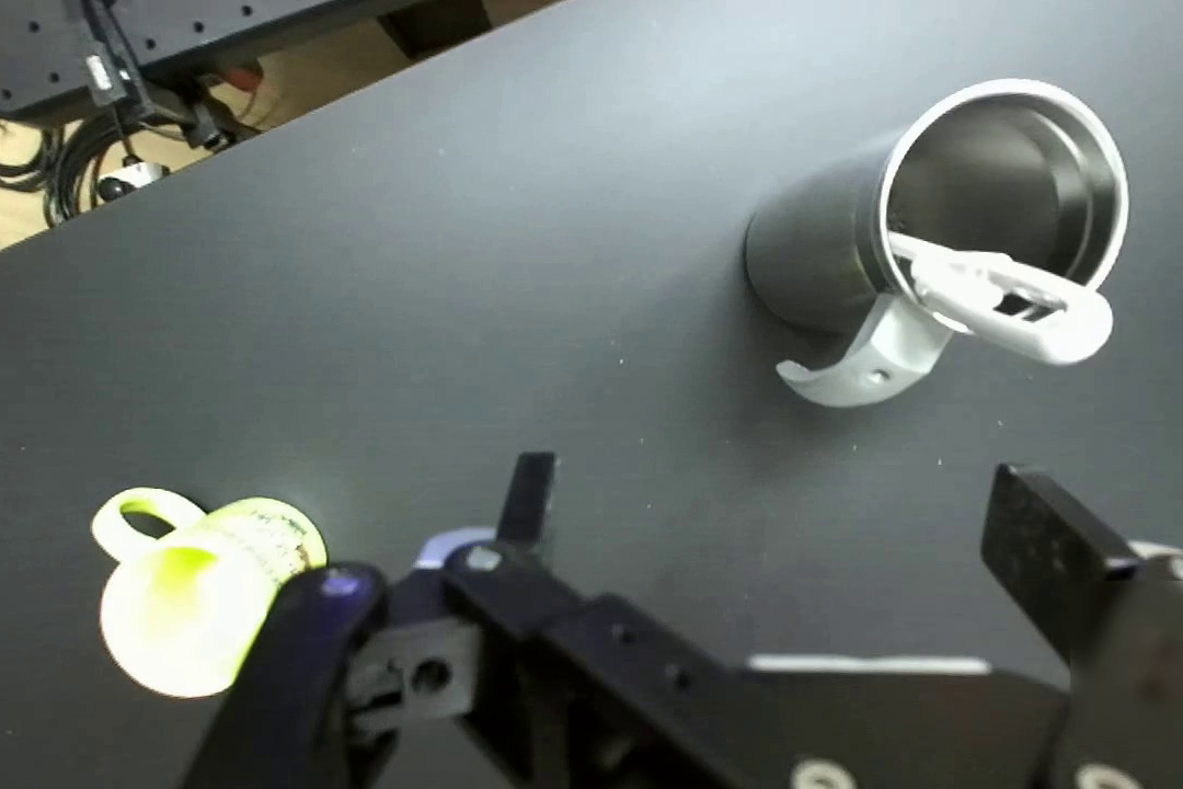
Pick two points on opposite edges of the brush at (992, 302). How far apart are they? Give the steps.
Actual span ≈ 2.5 cm
Edges: (980, 336), (1010, 257)
Span in the image = √((1010 - 980)² + (336 - 257)²) = 85 px
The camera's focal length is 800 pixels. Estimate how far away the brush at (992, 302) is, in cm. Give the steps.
Distance = focal length · actual span / span in the image = 800 · 2.5 / 85 = 23.5 cm
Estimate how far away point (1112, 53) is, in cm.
49.0
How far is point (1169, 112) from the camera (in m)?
0.495
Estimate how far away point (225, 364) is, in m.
0.502
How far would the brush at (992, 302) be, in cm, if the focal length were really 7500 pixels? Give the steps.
Distance = focal length · actual span / span in the image = 7500 · 2.5 / 85 = 220.6 cm
